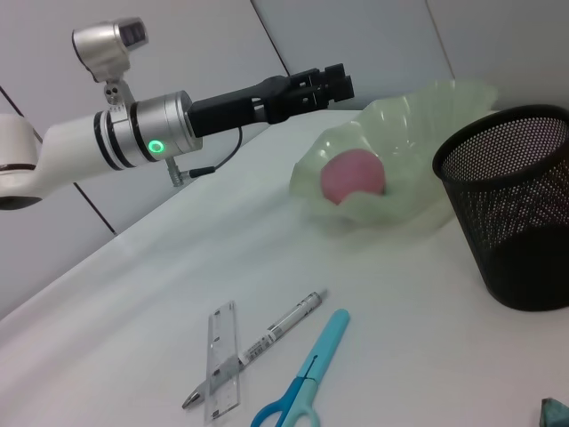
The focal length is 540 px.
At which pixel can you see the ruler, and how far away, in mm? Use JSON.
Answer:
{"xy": [224, 360], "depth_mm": 446}

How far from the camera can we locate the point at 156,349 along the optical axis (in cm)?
52.3

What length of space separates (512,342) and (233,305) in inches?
10.56

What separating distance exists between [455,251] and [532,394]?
0.150 m

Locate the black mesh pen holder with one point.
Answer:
(516,205)

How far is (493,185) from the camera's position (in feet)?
0.983

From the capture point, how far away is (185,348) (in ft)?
1.642

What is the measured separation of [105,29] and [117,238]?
46.0 centimetres

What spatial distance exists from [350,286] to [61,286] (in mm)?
507

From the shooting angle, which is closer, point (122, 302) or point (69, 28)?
point (122, 302)

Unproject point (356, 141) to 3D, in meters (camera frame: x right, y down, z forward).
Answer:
(0.076, -0.085, 0.627)

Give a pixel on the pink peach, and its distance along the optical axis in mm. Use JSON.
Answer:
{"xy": [353, 174], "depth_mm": 518}

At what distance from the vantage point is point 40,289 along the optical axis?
0.826m

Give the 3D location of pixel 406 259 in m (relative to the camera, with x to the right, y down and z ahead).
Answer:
(0.098, 0.038, 0.453)

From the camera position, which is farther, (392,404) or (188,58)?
(188,58)

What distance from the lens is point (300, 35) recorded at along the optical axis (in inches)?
33.65

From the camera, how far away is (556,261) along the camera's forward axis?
32.2cm

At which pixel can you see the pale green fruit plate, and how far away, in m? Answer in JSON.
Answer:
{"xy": [418, 200], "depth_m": 0.488}

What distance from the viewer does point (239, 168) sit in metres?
0.850

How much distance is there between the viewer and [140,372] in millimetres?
502

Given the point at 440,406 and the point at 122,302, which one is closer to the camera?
the point at 440,406
